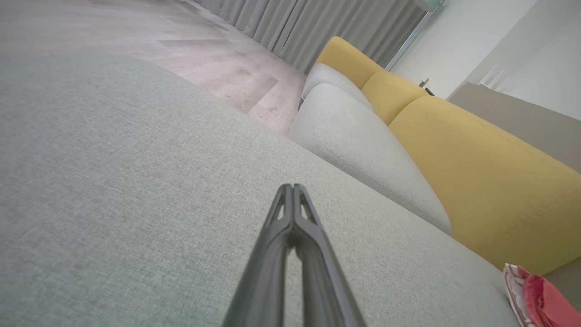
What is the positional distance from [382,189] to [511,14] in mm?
1921

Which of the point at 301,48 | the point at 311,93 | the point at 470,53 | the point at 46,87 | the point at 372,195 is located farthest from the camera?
the point at 301,48

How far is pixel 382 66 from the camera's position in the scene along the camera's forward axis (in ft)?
10.666

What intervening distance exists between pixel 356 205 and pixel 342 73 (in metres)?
2.626

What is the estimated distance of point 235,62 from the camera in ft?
6.206

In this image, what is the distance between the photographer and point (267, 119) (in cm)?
136.4

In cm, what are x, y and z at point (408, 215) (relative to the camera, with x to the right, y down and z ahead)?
(22.9, 8.3, 42.5)

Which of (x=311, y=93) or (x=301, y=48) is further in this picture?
(x=301, y=48)

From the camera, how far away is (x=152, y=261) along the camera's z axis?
0.138 meters

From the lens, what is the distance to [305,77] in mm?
3146

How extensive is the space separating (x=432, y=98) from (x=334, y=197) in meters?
1.444

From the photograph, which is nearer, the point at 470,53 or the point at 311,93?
the point at 311,93

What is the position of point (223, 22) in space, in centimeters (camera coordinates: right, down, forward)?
(-91.1, -207.1, 298.8)

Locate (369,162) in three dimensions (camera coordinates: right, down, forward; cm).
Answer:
(22.9, -2.9, 63.7)

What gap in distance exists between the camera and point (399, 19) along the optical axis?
9.632ft

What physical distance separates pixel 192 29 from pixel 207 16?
1044 millimetres

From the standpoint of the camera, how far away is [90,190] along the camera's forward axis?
14.9 cm

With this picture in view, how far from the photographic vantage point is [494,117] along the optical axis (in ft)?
3.939

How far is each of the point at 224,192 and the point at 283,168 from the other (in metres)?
0.105

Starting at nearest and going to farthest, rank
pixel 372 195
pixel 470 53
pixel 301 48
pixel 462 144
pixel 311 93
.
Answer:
pixel 372 195
pixel 462 144
pixel 311 93
pixel 470 53
pixel 301 48

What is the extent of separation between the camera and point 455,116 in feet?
3.501

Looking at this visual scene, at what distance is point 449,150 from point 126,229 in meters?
1.159

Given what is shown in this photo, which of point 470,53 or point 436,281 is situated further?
point 470,53
